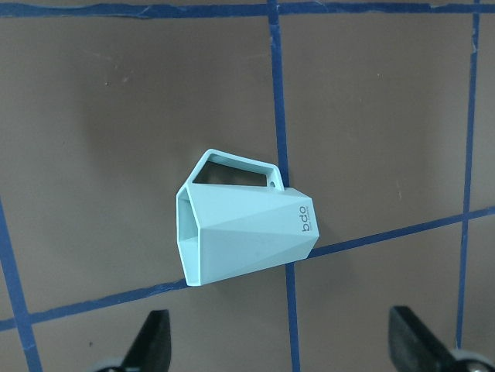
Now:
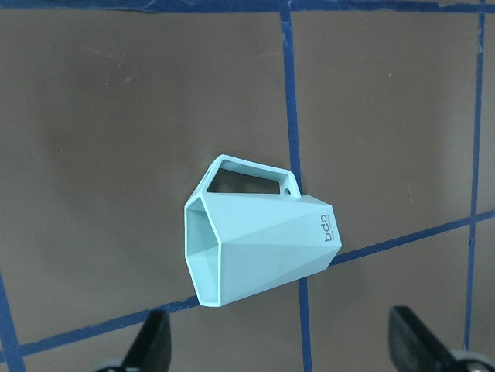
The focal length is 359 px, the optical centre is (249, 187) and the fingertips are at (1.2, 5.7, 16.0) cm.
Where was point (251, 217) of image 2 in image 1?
[229, 207]
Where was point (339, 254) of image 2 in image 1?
[323, 245]
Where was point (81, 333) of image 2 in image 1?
[83, 306]
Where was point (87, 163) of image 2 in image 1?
[89, 154]
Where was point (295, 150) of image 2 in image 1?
[282, 146]
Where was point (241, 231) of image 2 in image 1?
[221, 218]
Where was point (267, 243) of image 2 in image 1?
[243, 231]
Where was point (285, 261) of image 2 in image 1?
[263, 248]
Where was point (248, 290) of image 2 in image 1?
[226, 272]
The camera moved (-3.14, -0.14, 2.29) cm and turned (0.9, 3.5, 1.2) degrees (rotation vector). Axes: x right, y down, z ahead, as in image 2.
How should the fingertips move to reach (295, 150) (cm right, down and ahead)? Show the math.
Match in image 1: (282, 146)
Lens distortion: small
With the camera's turn undone = (282, 146) rotated by (-0.9, -3.5, -1.2) degrees = (259, 151)
Shift in x = 259 - 295 = -36 px
Pixels from centre = 259 - 249 = 10 px
Depth = (focal length * move right - pixels from centre * move ahead) / shift = (359 * (-3.14) - 10 * 2.29) / (-36) = (-1127.26 - 22.9) / (-36) = -1150.16 / (-36) = 31.9 cm
Right of the camera = (x - centre x) * depth / focal length = (295 - 249) * 31.9 / 359 = 4.1 cm
Down from the camera = (y - centre y) * depth / focal length = (150 - 187) * 31.9 / 359 = -3.3 cm
Offset = (right, down, depth) - fingertips = (4.1, -3.3, 31.9) - (1.2, 5.7, 16.0) = (2.9, -9.0, 15.9) cm
Would the fingertips close on that exact spot? no
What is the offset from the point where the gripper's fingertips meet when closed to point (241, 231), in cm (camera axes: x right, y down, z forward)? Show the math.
Match in image 1: (221, 218)
Lens distortion: small
With the camera's turn undone = (221, 218) rotated by (-0.9, -3.5, -1.2) degrees = (199, 225)
Shift in x = 199 - 241 = -42 px
Pixels from centre = 199 - 249 = -50 px
Depth = (focal length * move right - pixels from centre * move ahead) / shift = (359 * (-3.14) - (-50) * 2.29) / (-42) = (-1127.26 - (-114.5)) / (-42) = -1012.76 / (-42) = 24.1 cm
Right of the camera = (x - centre x) * depth / focal length = (241 - 249) * 24.1 / 359 = -0.5 cm
Down from the camera = (y - centre y) * depth / focal length = (231 - 187) * 24.1 / 359 = 3.0 cm
Offset = (right, down, depth) - fingertips = (-0.5, 3.0, 24.1) - (1.2, 5.7, 16.0) = (-1.7, -2.7, 8.1) cm
Would the fingertips close on that exact spot? no
